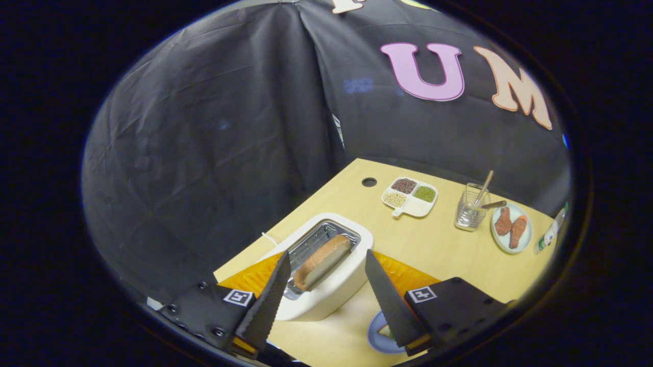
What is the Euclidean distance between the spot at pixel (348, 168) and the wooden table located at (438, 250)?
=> Around 0.507 metres, point to point.
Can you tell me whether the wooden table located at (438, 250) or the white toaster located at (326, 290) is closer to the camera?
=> The white toaster, by the look of it.
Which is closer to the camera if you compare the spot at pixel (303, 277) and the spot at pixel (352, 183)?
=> Should be the spot at pixel (303, 277).
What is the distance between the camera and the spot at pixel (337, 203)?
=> Approximately 0.535 metres.
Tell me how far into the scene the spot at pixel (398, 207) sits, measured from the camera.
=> Roughly 0.450 metres.
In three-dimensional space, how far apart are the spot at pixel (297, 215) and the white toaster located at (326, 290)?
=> ~0.374 metres
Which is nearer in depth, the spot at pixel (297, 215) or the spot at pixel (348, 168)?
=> I'd say the spot at pixel (297, 215).
